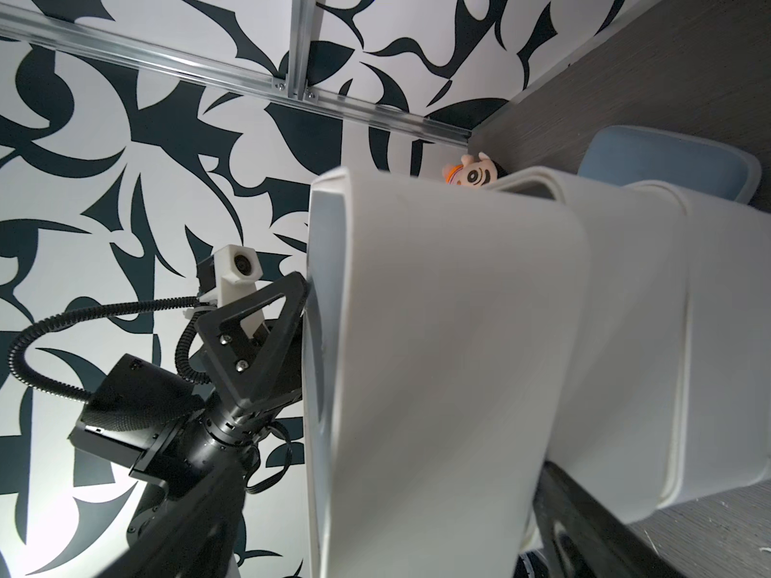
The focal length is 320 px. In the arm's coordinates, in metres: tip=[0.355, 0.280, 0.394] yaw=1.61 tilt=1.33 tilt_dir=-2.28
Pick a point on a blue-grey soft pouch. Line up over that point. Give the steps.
Blue-grey soft pouch: pixel (666, 155)
Spot straight below the gripper: right of the image
Gap right in the image ≈ -0.084 m
Gap up in the image ≈ 0.239 m
Image right, in the arm's axes = (cos(yaw), sin(yaw)) = (cos(1.61), sin(1.61)) = (-0.039, 0.999)
Image up, in the arm's axes = (-sin(yaw), cos(yaw)) = (-0.999, -0.039)
Move = gap right * image right + gap up * image up = -0.084 * (-0.039, 0.999) + 0.239 * (-0.999, -0.039) = (-0.235, -0.093) m
New position = tip + move = (0.355, 0.280) + (-0.235, -0.093) = (0.120, 0.187) m
Length of the move = sqrt((-0.235)^2 + (-0.093)^2) = 0.253 m
Lined up before the move (within 0.02 m)? 0.253 >= 0.02, so no
